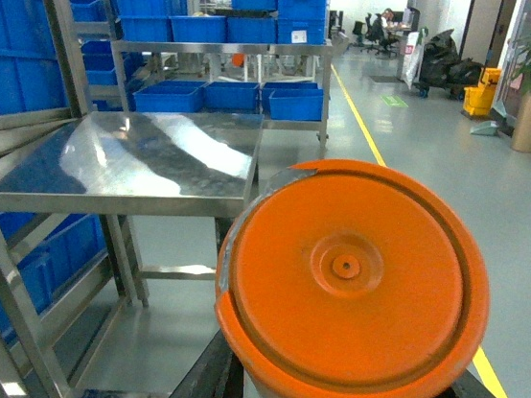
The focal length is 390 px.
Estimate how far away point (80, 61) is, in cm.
110.4
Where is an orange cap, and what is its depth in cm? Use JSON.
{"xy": [352, 309], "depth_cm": 6.5}
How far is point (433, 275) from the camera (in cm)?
6.5
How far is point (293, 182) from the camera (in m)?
0.069
